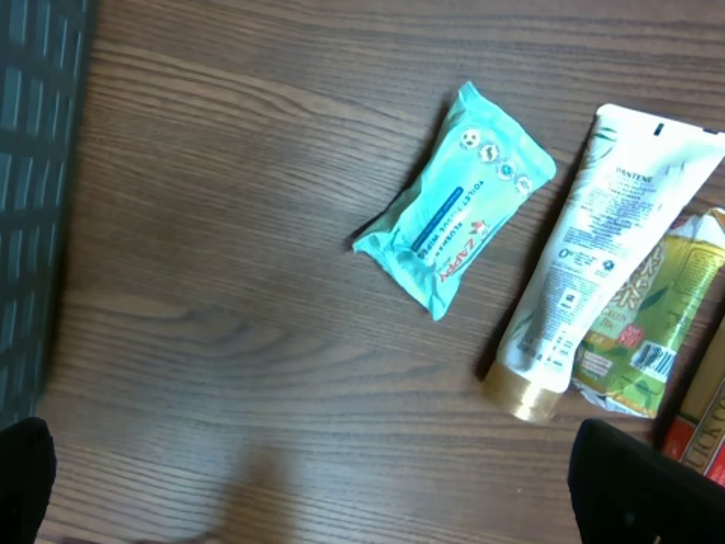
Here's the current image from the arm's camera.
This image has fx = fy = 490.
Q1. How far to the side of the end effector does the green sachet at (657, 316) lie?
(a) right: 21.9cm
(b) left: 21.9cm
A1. a

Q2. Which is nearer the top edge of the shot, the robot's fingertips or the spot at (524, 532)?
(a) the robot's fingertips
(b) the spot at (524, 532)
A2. a

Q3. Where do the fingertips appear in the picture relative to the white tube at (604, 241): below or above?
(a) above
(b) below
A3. b

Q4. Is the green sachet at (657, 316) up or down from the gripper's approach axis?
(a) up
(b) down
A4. b

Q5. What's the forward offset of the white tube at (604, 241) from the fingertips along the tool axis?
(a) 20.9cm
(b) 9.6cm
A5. a

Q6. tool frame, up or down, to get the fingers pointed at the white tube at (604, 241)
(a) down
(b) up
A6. a

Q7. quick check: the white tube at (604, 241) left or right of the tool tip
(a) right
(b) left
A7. a

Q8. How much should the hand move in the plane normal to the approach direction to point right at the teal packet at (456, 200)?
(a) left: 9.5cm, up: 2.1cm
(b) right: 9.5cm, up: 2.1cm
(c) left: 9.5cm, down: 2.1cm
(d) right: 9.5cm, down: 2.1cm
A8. d

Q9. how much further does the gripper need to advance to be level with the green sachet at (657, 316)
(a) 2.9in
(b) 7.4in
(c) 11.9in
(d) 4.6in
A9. b

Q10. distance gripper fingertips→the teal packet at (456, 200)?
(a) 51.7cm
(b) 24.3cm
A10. b

